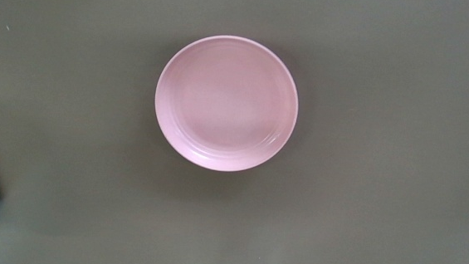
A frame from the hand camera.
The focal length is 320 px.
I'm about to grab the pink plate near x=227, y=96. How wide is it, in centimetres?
Looks like 19.8 centimetres.
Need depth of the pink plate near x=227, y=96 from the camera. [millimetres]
Looks like 465 millimetres.
